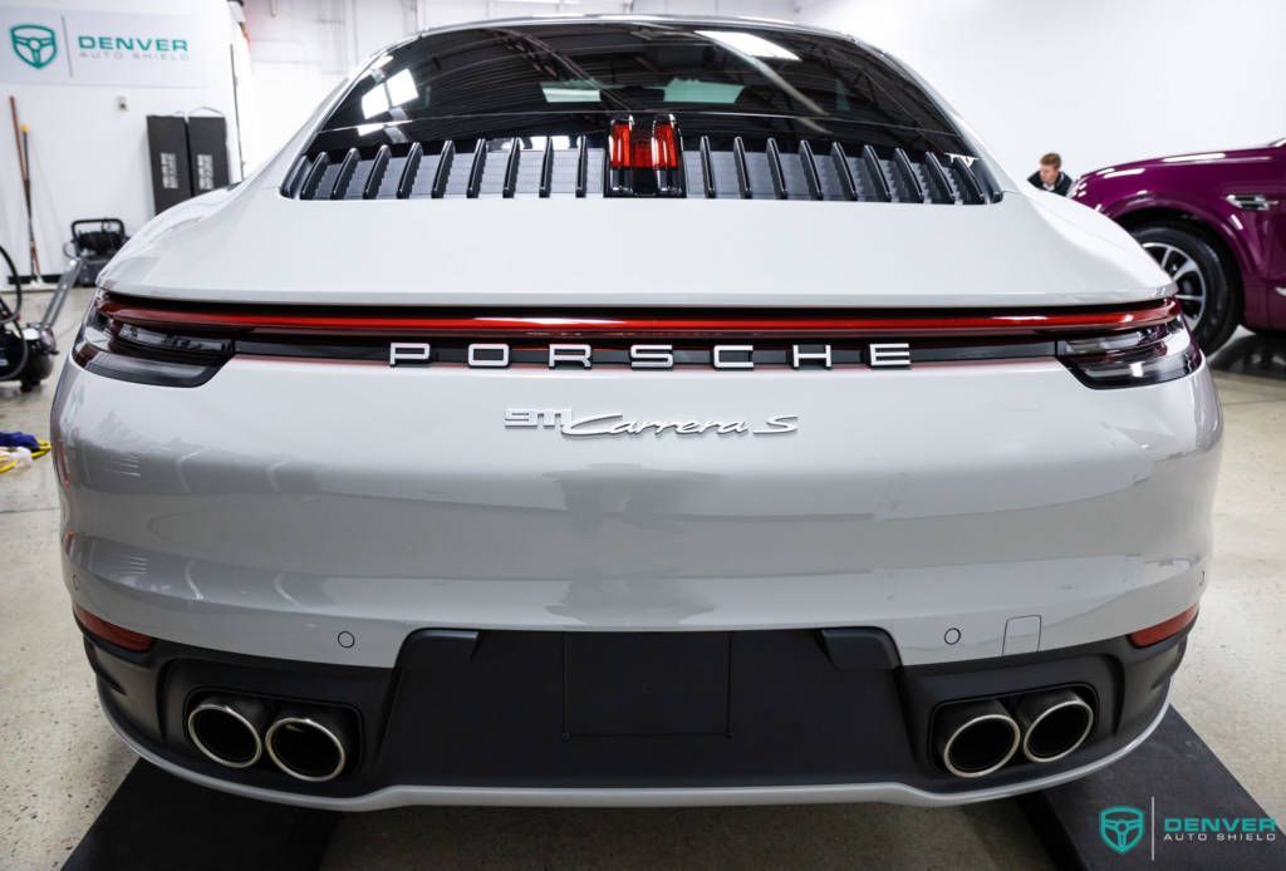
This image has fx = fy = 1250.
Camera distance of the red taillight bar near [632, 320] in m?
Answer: 1.84 metres
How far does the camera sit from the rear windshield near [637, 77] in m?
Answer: 2.89 metres
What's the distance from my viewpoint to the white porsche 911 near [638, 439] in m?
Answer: 1.78 metres
